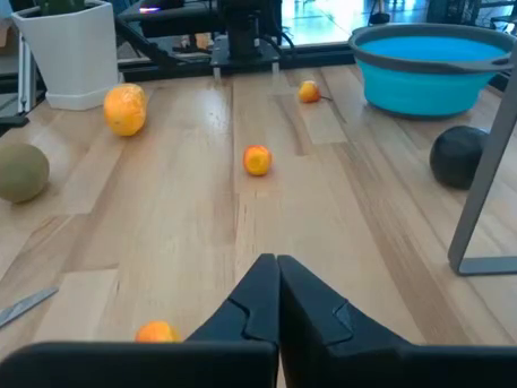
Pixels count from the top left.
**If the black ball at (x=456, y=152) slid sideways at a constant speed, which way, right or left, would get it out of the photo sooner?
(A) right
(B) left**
A

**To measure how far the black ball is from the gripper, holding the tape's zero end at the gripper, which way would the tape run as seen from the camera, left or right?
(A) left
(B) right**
B

